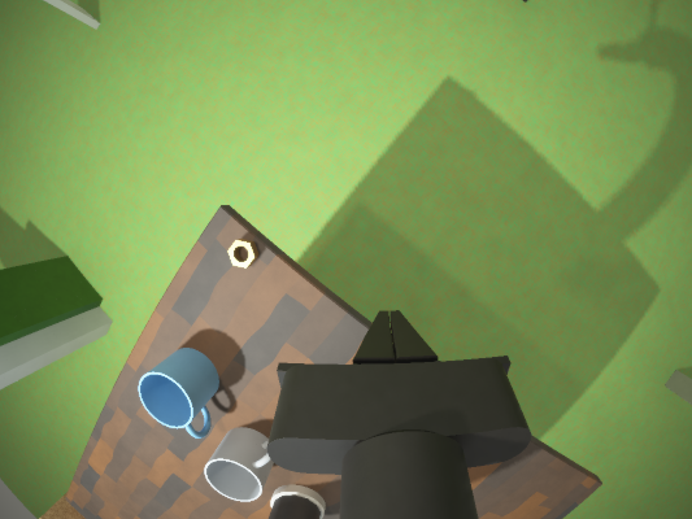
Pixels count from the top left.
(1) Up or down, and how much, to bring the fingers in line with the mug @ 246,454 in the wrist camera picture?
Solution: 32.4cm down relative to the gripper axis.
(2) closest to fingertips? the nut @ 236,256 / the mug @ 172,398
Solution: The answer is the nut.
(3) Is the mug @ 246,454 left or right of the gripper, and by how much?
Solution: About 17.6cm to the left.
(4) State whether the point at 248,317 appears left or right of the gripper.
Solution: left
(5) What's the horizontal offset of the point at 253,448 from the tool tip in this view?
Solution: Should be 17.0cm to the left.
(6) The point at 248,317 - up or down from the gripper's centerline in the wrist image?
Solution: The answer is down.
(7) Along the gripper's pointing direction, would the mug @ 246,454 lie beyond a 20cm advance? Yes or no?
Solution: no
